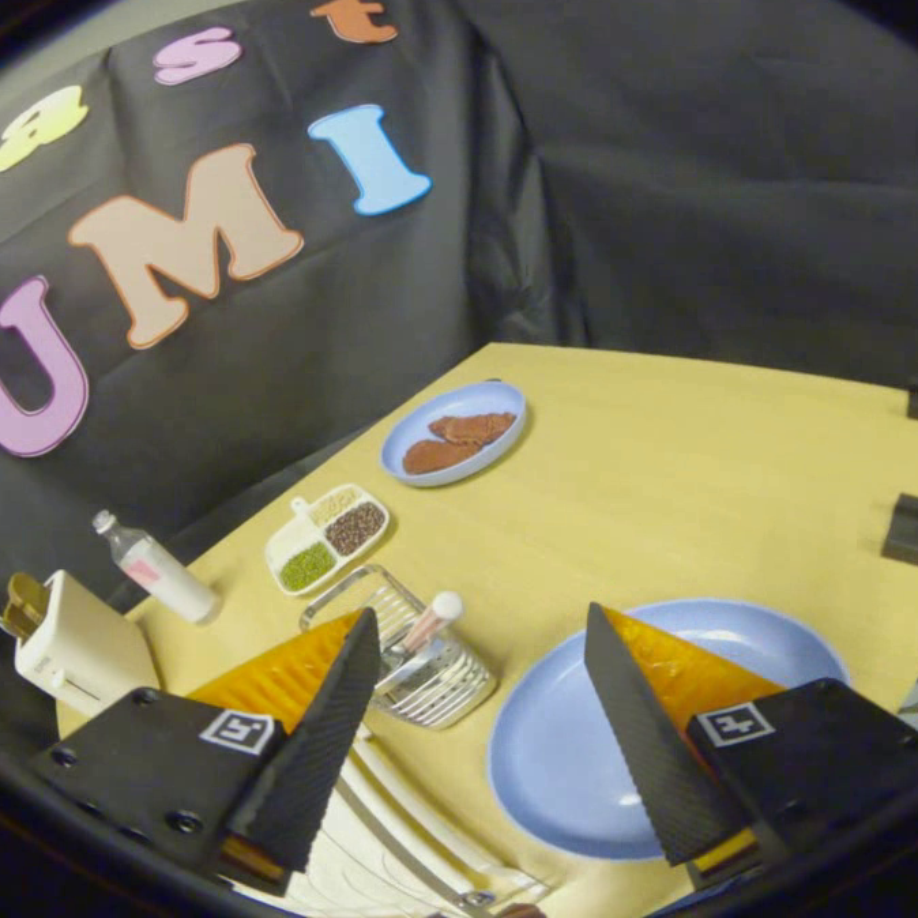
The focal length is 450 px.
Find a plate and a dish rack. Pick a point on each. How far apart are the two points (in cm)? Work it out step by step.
Plate: pixel (482, 398), depth ≈ 65.4 cm
Dish rack: pixel (433, 684), depth ≈ 23.7 cm
Gap across the image ≈ 25.0 cm
Depth gap = 65.4 − 23.7 = 41.7 cm
Straight-line distance = √(gap across the image² + depth gap²) = √(25.0² + 41.7²) = 48.6 cm
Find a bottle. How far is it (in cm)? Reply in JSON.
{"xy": [143, 559], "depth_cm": 38.3}
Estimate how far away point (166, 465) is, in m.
0.670
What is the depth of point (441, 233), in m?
0.835
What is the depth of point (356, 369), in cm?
85.2
